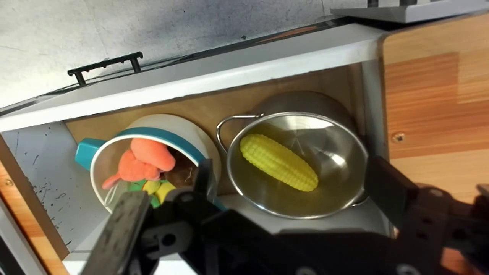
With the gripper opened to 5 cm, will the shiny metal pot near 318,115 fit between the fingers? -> No.
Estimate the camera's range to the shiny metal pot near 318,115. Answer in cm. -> Around 21.8 cm.
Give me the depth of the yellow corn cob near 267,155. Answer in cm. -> Around 27.3 cm.
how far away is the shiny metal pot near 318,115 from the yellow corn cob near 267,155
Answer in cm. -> Around 7.4 cm.
